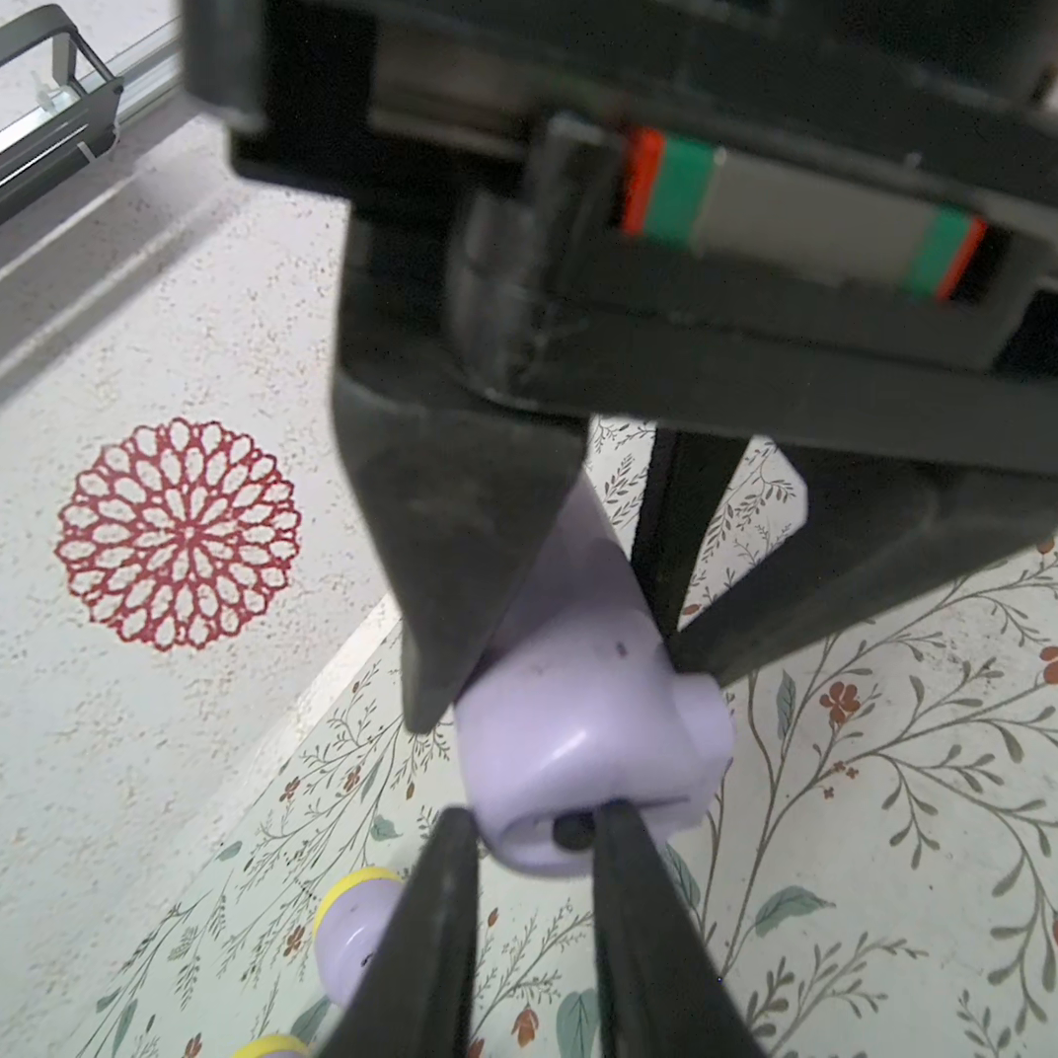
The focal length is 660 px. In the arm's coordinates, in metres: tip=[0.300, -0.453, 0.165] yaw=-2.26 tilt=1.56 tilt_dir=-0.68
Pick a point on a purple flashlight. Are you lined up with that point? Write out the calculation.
Purple flashlight: at (568, 724)
Going straight down, the gripper lands at: (550, 834)
Gap right in the image ≈ 0.014 m
Gap up in the image ≈ 0.002 m
Image right, in the arm's axes = (cos(yaw), sin(yaw)) = (cos(-2.26), sin(-2.26)) = (-0.636, -0.772)
Image up, in the arm's axes = (-sin(yaw), cos(yaw)) = (0.772, -0.636)
Move = gap right · image right + gap up · image up = 0.014 · (-0.636, -0.772) + 0.002 · (0.772, -0.636) = (-0.007, -0.012) m
Target = tip + move = (0.300, -0.453) + (-0.007, -0.012) = (0.293, -0.465) m
Distance to move = √((-0.007)² + (-0.012)²) = 0.014 m
Lined up (within 0.02 m)? 0.014 < 0.02, so yes
